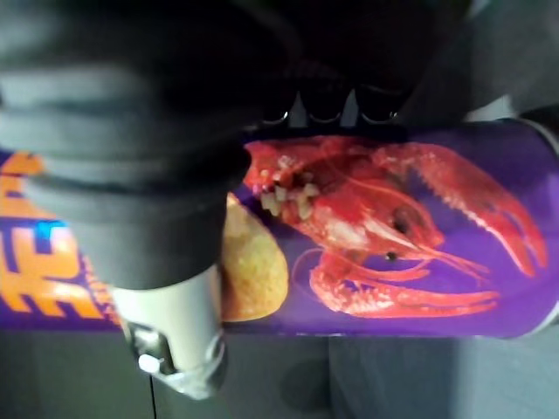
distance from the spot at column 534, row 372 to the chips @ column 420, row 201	8.0 centimetres
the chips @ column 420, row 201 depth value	7.4 centimetres
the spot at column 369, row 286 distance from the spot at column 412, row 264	1.4 centimetres
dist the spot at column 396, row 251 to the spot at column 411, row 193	1.7 centimetres
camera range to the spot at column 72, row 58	3.6 centimetres
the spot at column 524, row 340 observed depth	9.3 centimetres
